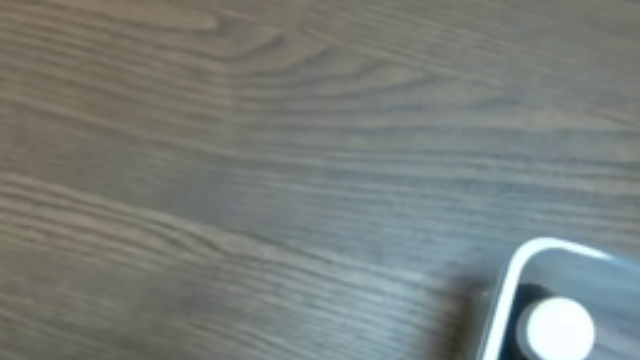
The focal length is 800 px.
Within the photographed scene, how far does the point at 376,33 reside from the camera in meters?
0.484

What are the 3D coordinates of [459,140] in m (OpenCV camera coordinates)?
(0.083, -0.023, 0.472)

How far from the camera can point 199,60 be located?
47.4 centimetres

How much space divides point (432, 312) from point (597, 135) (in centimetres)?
14.8

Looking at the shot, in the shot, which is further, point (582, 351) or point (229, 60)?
point (229, 60)

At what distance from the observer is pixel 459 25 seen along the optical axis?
48.8cm

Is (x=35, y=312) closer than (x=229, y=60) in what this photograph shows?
Yes

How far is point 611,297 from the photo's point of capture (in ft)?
1.384

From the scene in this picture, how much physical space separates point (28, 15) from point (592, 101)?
1.118 ft

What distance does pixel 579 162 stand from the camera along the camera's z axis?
474 mm

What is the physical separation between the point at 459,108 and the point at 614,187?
10.4 centimetres

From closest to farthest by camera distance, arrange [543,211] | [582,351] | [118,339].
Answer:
[582,351] → [118,339] → [543,211]

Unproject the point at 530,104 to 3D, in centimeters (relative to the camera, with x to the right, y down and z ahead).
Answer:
(12.8, -4.6, 48.0)

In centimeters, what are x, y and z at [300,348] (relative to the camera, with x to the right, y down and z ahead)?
(-1.0, 9.4, 44.2)

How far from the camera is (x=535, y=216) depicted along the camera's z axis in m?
0.465

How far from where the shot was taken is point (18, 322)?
1.432 feet

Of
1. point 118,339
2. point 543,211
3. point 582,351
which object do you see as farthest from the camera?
point 543,211

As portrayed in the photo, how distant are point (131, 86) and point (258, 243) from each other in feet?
0.388

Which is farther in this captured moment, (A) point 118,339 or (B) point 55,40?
(B) point 55,40

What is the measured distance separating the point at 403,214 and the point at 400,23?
0.387 feet

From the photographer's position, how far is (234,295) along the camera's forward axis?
446mm

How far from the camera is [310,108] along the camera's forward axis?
1.547ft

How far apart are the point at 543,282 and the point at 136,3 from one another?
0.930ft
